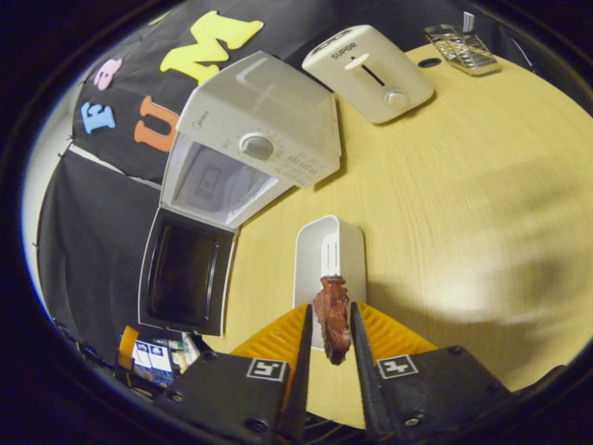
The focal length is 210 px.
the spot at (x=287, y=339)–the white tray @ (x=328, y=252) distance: 15.2 centimetres.
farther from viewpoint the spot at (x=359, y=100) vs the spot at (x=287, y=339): The spot at (x=359, y=100).
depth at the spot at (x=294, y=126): 23.4 centimetres.
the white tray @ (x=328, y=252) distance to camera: 23.6 centimetres.
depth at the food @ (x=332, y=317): 10.9 centimetres.
